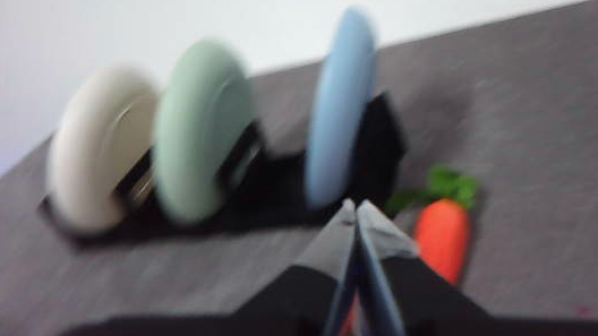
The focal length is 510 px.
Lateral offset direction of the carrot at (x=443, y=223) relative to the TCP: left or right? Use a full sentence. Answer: To line up with the carrot at (x=443, y=223), the gripper must shift right.
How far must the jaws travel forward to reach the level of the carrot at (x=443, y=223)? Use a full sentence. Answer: The forward distance from the fingertips along the gripper's pointing direction to the carrot at (x=443, y=223) is 23.2 centimeters.
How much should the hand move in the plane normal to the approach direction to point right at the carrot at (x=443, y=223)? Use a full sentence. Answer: To center the carrot at (x=443, y=223) on the tool axis, the gripper moves 6.8 centimeters to the right and 15.1 centimeters down.
